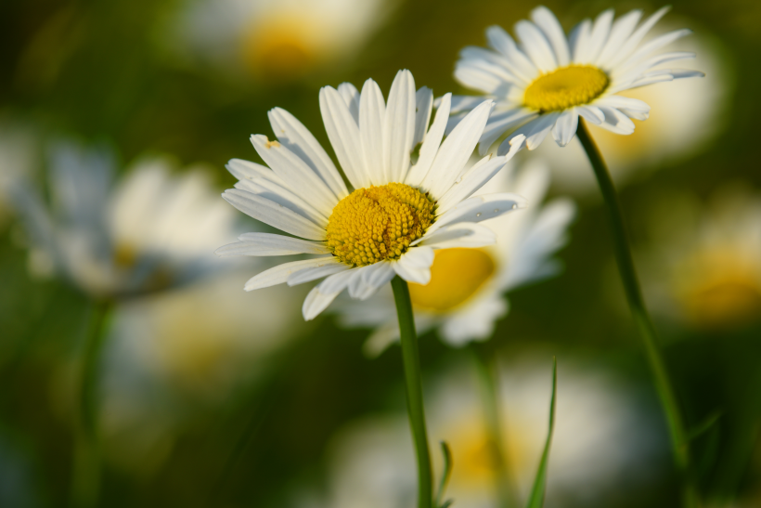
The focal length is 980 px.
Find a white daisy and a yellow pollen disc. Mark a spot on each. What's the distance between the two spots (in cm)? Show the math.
White daisy: pixel (376, 199), depth ≈ 14.5 cm
Yellow pollen disc: pixel (378, 223), depth ≈ 13.9 cm
Gap in the image plane ≈ 0.4 cm
Depth gap = 14.5 − 13.9 = 0.6 cm
Distance = √(gap in the image plane² + depth gap²) = √(0.4² + 0.6²) = 0.7 cm
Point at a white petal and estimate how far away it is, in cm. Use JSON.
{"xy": [399, 126], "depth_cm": 14.5}
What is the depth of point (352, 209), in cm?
14.5
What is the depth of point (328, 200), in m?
0.153
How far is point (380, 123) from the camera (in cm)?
14.7
